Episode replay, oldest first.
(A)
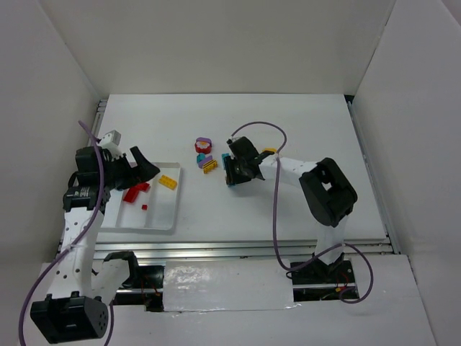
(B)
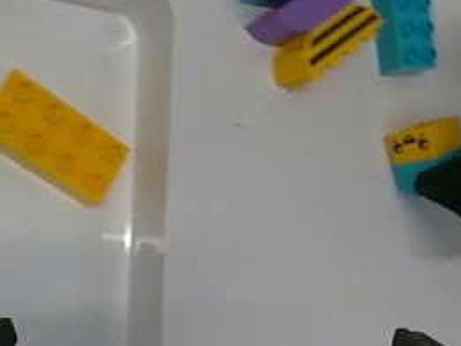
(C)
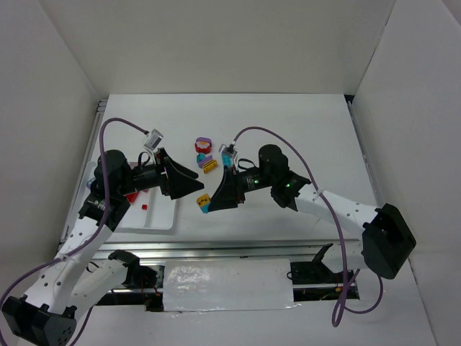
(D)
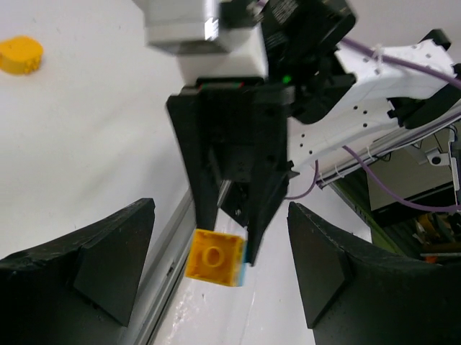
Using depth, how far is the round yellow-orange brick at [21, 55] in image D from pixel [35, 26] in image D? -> Roughly 11.9 cm in a straight line.
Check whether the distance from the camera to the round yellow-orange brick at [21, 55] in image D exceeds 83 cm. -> no
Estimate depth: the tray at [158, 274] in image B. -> That's 32.9 cm.
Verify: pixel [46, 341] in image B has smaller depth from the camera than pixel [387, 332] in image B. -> yes
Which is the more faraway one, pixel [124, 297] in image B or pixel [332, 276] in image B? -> Probably pixel [332, 276] in image B.
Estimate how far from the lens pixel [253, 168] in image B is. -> Pixel [253, 168] in image B sits about 39.1 cm away.
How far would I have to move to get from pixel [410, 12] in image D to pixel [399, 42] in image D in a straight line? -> I'd say 5.8 cm.
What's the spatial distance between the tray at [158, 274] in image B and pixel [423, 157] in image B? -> Around 19.1 cm, point to point.
